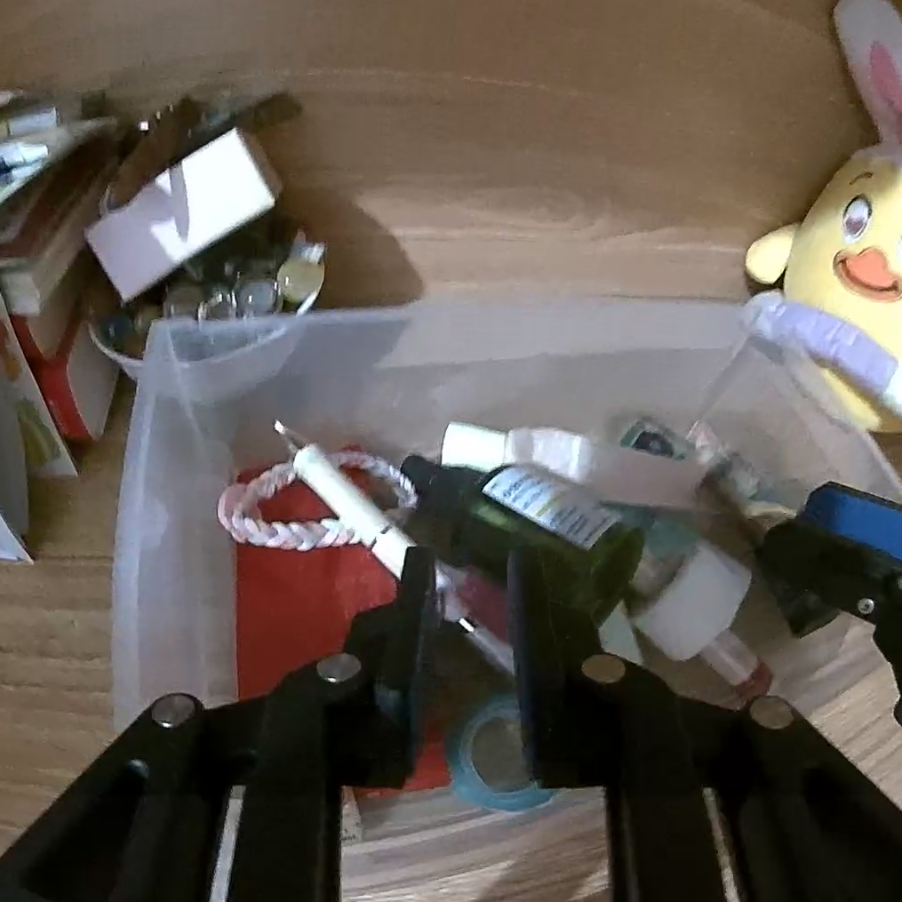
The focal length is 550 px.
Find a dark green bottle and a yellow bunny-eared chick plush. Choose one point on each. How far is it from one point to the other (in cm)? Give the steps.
Dark green bottle: at (475, 519), depth ≈ 17.2 cm
Yellow bunny-eared chick plush: at (895, 251), depth ≈ 22.1 cm
Offset across the image ≈ 25.9 cm
Depth offset = 22.1 - 17.2 = 4.9 cm
Straight-line distance = √(offset across the image² + depth offset²) = √(25.9² + 4.9²) = 26.4 cm
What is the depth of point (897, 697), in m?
0.178
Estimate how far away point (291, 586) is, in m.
0.164
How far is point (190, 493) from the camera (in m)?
0.159
